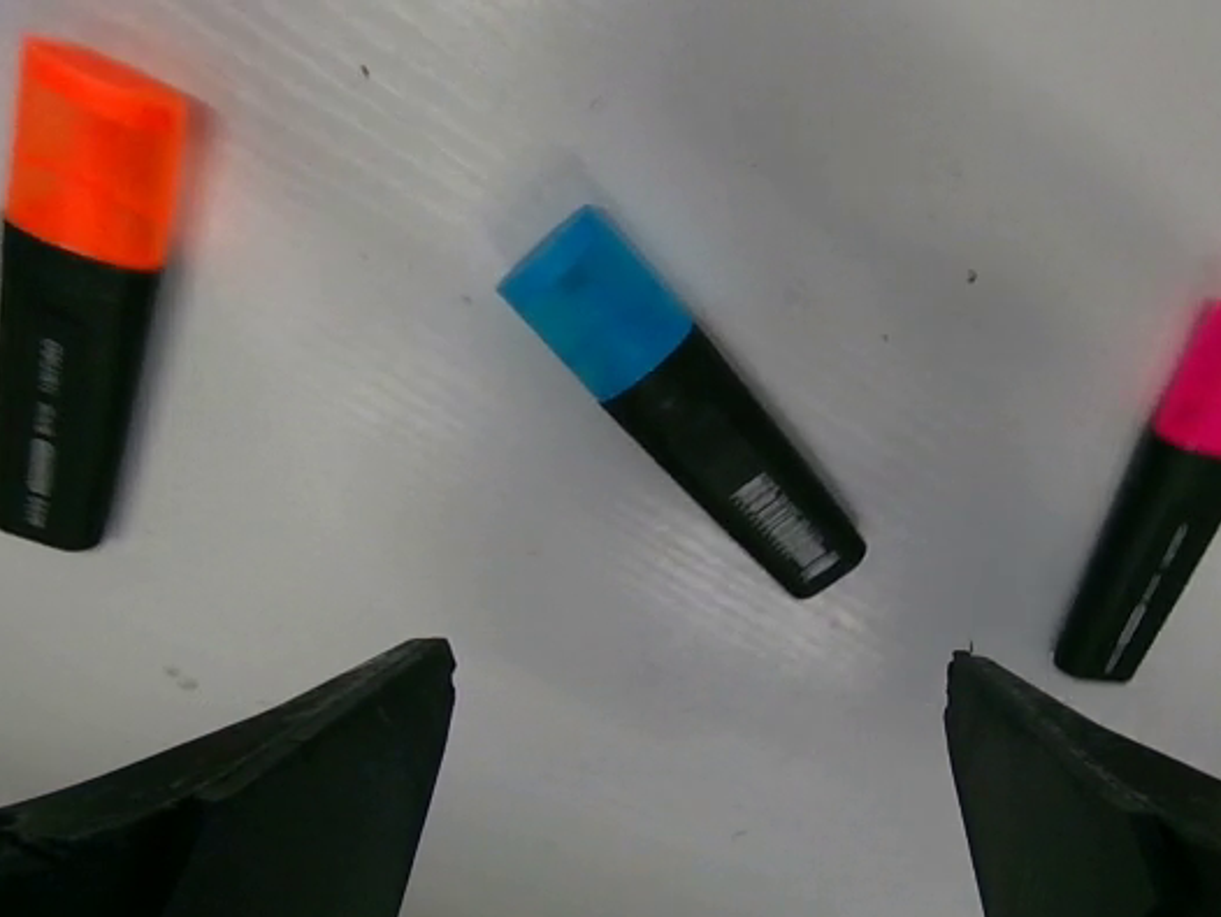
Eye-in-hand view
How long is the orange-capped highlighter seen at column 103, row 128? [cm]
10.4 cm
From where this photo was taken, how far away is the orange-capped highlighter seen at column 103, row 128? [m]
0.162 m
